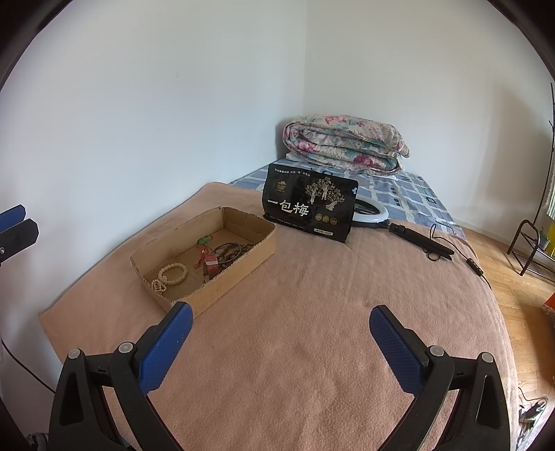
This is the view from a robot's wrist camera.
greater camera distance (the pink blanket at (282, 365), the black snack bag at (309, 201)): the black snack bag
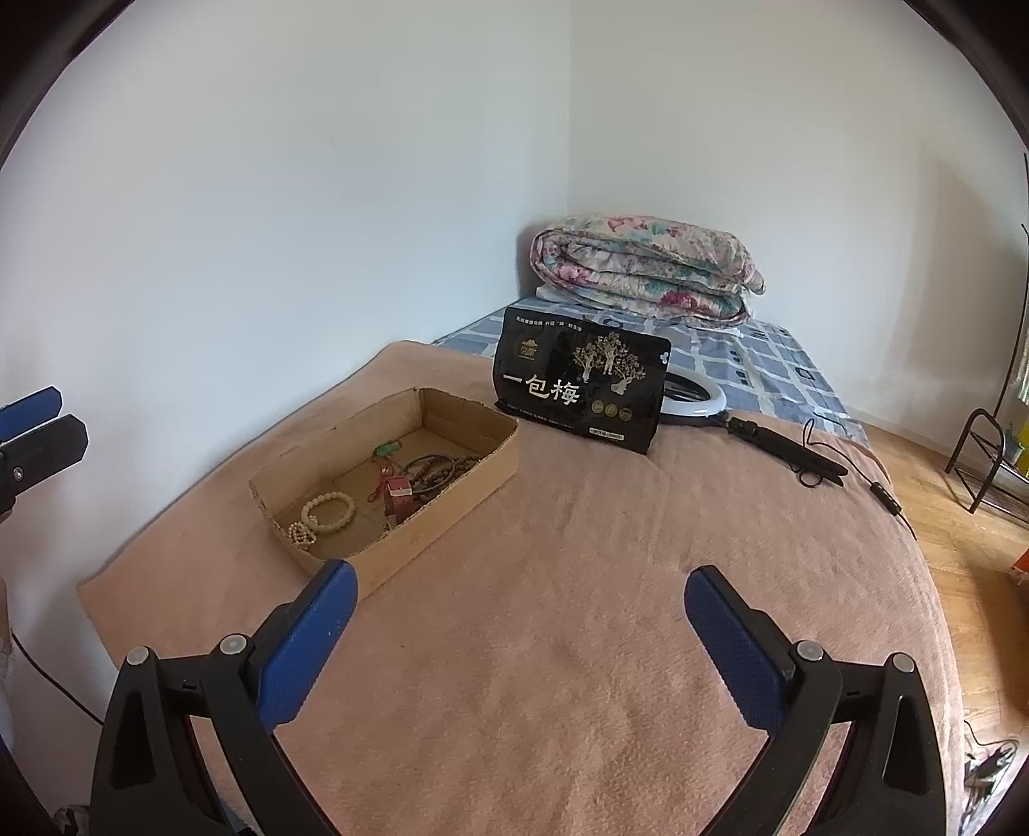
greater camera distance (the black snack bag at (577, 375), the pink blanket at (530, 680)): the black snack bag
